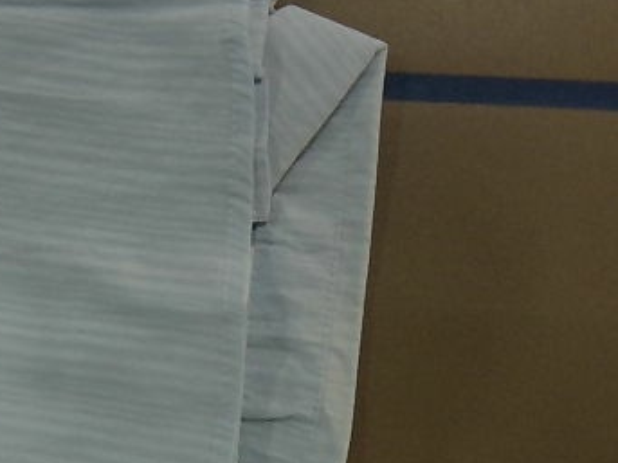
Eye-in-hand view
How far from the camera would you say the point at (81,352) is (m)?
0.286 m
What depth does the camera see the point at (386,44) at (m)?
0.306 m
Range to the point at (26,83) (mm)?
298 mm
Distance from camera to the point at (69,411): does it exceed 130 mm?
yes
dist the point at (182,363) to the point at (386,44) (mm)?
134 mm
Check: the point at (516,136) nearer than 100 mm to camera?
no
